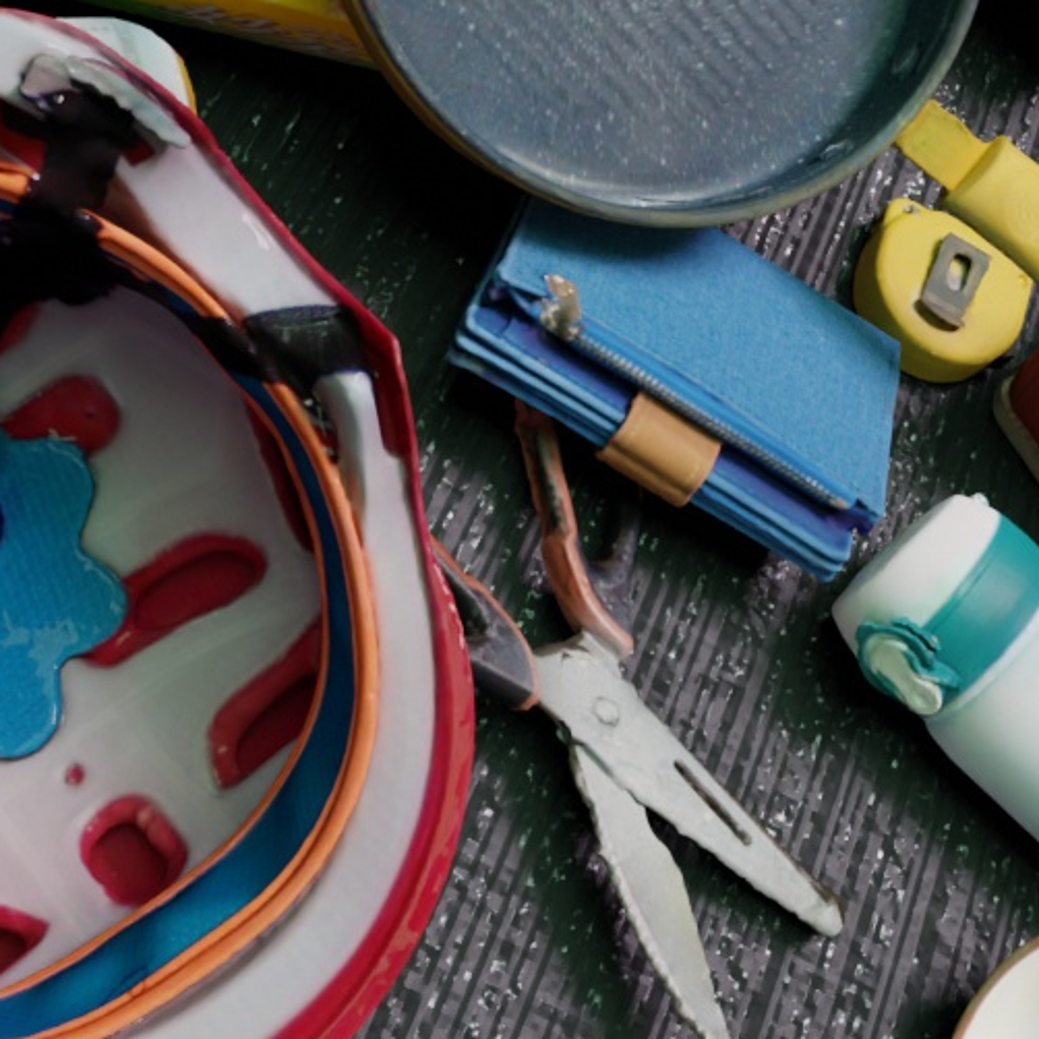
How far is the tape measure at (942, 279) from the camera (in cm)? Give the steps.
Endpoints: (860, 254), (1014, 345)
True size: about 6.0 cm
Apparent size = sqrt((1014 - 860)^2 + (345 - 254)^2) = 179 px
Focal length: about 1900 px
Depth = focal length * true size / apparent size = 1900 * 6.0 / 179 = 63.7 cm
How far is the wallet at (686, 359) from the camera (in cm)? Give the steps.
Endpoints: (492, 259), (886, 504)
True size: about 13.8 cm
Apparent size = sqrt((886 - 492)^2 + (504 - 259)^2) = 464 px
Depth = focal length * true size / apparent size = 1900 * 13.8 / 464 = 56.5 cm
